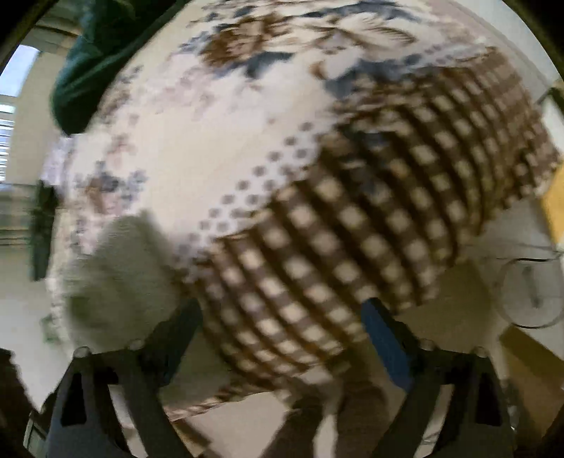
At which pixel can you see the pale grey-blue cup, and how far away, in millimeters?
The camera can't see the pale grey-blue cup from here.
Is there a bed in this image?
Yes.
